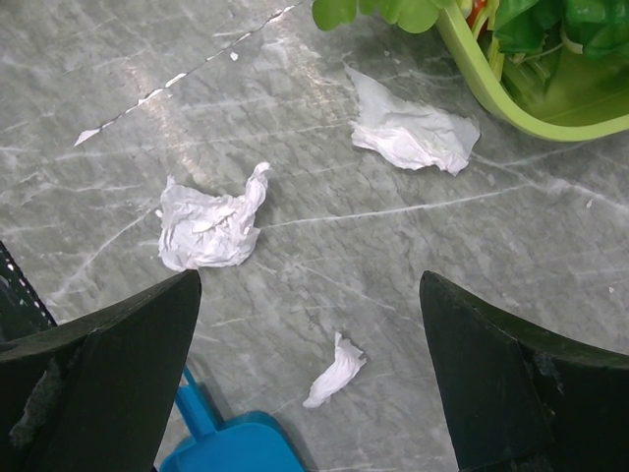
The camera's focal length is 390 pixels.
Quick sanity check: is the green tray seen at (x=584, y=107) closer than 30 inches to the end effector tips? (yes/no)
Yes
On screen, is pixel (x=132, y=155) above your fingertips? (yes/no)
Yes
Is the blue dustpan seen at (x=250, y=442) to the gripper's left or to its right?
left
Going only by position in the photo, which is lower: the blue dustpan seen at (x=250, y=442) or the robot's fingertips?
The blue dustpan seen at (x=250, y=442)
